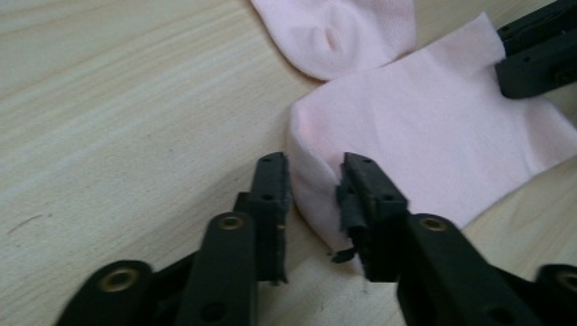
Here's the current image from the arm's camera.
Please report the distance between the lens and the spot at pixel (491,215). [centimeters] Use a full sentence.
The camera is separated from the spot at pixel (491,215) by 13.4 centimeters.
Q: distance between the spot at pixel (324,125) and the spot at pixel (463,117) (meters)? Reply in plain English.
Straight-line distance, the spot at pixel (324,125) to the spot at pixel (463,117): 0.082 meters.
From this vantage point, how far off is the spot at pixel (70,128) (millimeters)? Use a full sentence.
The distance between the lens and the spot at pixel (70,128) is 106 millimeters.
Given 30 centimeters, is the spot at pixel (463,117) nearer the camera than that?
yes
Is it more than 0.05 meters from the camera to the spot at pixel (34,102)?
yes
